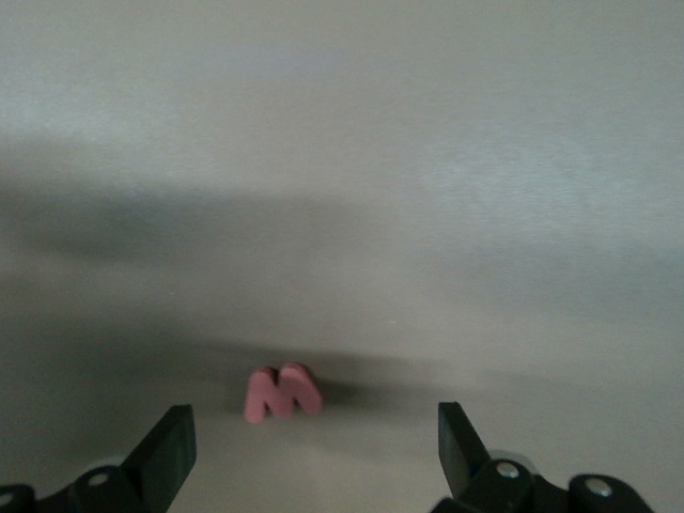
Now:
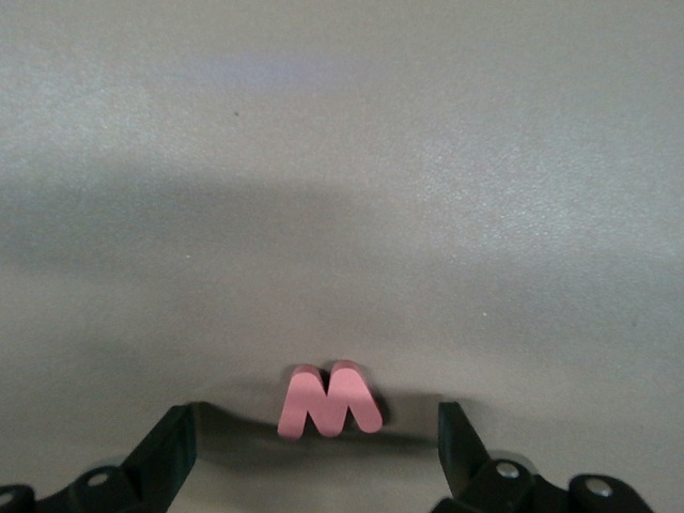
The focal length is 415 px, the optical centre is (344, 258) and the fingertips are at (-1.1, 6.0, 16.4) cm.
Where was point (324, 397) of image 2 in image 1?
[275, 390]
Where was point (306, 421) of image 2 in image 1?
[264, 408]
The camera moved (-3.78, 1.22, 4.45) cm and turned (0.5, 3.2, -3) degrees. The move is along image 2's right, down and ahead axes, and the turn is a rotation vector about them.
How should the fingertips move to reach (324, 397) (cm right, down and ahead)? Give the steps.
In image 1: (275, 390)
Lens distortion: small
Without the rotation = (275, 390) rotated by (-0.5, -3.2, 3) degrees = (244, 391)
Shift in x = 244 - 324 = -80 px
Pixels from centre = 244 - 344 = -100 px
Depth = (focal length × move right - pixels from centre × move ahead) / shift = (415 × (-3.78) - (-100) × 4.45) / (-80) = (-1568.7 - (-445)) / (-80) = -1123.7 / (-80) = 14.0 cm
Right of the camera = (x - centre x) × depth / focal length = (324 - 344) × 14.0 / 415 = -0.7 cm
Down from the camera = (y - centre y) × depth / focal length = (397 - 258) × 14.0 / 415 = 4.7 cm
Offset = (right, down, depth) - fingertips = (-0.7, 4.7, 14.0) - (-1.1, 6.0, 16.4) = (0.4, -1.3, -2.4) cm
Would closing now pinch that exact spot? maybe
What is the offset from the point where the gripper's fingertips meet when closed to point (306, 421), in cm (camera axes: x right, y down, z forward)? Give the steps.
In image 1: (264, 408)
Lens distortion: small
Without the rotation = (264, 408) rotated by (-0.5, -3.2, 3) degrees = (231, 409)
Shift in x = 231 - 306 = -75 px
Pixels from centre = 231 - 344 = -113 px
Depth = (focal length × move right - pixels from centre × move ahead) / shift = (415 × (-3.78) - (-113) × 4.45) / (-75) = (-1568.7 - (-502.85)) / (-75) = -1065.85 / (-75) = 14.2 cm
Right of the camera = (x - centre x) × depth / focal length = (306 - 344) × 14.2 / 415 = -1.3 cm
Down from the camera = (y - centre y) × depth / focal length = (421 - 258) × 14.2 / 415 = 5.6 cm
Offset = (right, down, depth) - fingertips = (-1.3, 5.6, 14.2) - (-1.1, 6.0, 16.4) = (-0.2, -0.4, -2.2) cm
Would closing now pinch that exact spot? yes
